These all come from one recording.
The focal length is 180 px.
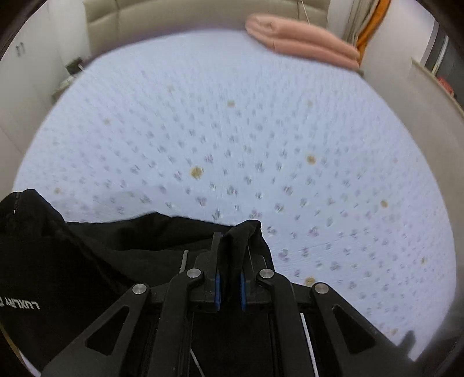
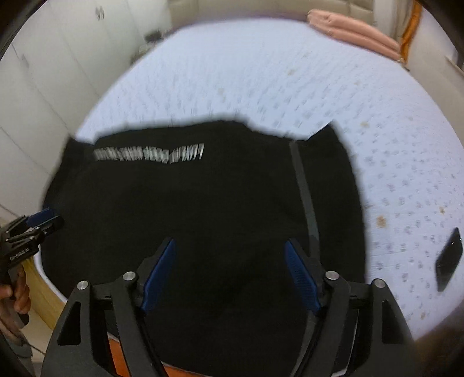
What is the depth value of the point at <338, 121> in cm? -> 25.1 cm
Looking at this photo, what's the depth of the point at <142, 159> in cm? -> 23.6 cm
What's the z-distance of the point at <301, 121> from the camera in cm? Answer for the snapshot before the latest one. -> 40.3 cm
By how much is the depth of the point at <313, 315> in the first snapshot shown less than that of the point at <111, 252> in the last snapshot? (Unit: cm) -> 11.0 cm
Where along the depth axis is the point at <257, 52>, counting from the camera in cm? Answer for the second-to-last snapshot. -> 66.2 cm
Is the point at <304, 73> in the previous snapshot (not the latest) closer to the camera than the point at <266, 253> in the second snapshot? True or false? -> False
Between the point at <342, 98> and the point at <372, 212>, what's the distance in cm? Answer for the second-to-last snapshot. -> 48.0 cm
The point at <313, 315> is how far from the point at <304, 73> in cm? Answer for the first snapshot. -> 80.1 cm
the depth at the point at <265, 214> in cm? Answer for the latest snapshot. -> 19.6 cm
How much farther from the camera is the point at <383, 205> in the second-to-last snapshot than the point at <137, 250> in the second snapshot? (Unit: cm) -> 11.7 cm
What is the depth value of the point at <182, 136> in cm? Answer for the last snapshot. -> 25.6 cm
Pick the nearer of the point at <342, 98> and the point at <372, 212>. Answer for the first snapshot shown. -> The point at <372, 212>
